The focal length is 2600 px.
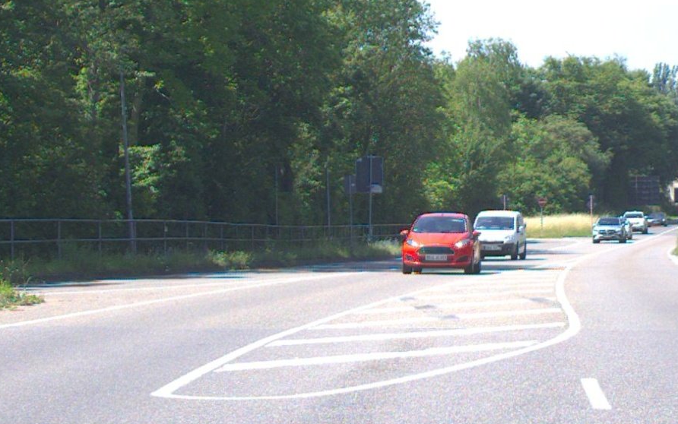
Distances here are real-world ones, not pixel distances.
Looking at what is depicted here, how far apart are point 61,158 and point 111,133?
231cm

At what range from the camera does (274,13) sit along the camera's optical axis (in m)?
77.5

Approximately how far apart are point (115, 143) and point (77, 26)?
11.5ft

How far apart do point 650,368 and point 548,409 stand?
4499mm

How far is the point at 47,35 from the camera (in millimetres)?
62972

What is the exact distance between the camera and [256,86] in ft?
253

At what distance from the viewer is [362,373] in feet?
70.6

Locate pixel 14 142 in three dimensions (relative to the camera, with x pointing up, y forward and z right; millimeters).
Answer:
(1605, 60599, -7518)

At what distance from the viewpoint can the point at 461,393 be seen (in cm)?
1933

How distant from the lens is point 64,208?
64.4 meters

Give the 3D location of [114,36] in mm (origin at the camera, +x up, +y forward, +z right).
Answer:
(4320, 65006, -5579)

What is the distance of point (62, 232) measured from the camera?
6404cm

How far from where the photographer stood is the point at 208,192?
7811cm

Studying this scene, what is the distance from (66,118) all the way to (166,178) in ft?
33.2

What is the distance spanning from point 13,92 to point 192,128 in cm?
1368

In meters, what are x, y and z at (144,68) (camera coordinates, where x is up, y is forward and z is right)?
(3.54, 64.80, -4.83)

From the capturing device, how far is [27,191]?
201 ft
